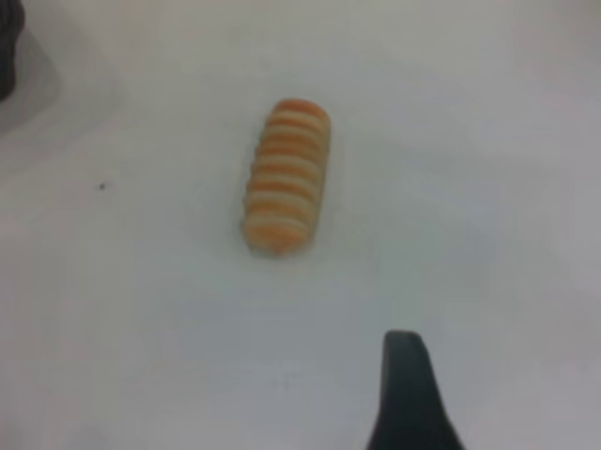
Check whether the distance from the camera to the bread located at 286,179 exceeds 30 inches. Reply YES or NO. NO
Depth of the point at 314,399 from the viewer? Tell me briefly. 17.2 inches or so.
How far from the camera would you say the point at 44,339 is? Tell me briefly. About 17.7 inches from the camera.
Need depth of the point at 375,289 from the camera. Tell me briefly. Looks like 18.8 inches.
